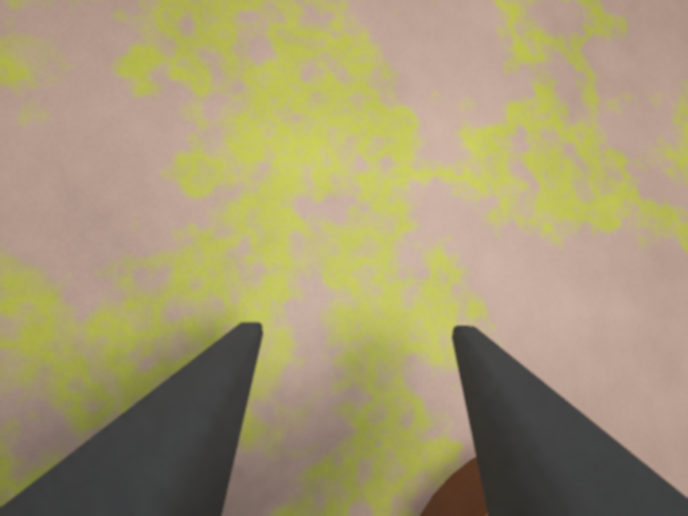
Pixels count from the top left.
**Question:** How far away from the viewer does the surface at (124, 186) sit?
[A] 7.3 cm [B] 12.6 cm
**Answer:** [B] 12.6 cm

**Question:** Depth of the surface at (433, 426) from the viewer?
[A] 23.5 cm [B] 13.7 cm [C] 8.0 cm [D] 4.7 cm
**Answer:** [B] 13.7 cm

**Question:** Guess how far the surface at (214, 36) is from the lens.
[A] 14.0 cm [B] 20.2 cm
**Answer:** [A] 14.0 cm

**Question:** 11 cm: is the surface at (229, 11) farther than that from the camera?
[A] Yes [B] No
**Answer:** [A] Yes

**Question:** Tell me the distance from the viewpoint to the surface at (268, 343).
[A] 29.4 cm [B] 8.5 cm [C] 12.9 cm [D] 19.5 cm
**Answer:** [C] 12.9 cm

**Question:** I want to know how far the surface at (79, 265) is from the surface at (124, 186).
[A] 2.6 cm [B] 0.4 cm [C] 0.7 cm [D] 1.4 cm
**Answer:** [A] 2.6 cm

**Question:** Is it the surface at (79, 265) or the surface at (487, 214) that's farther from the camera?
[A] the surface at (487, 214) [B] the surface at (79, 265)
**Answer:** [A] the surface at (487, 214)

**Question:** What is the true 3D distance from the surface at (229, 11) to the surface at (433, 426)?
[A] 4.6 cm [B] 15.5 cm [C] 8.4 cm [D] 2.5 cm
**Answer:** [B] 15.5 cm

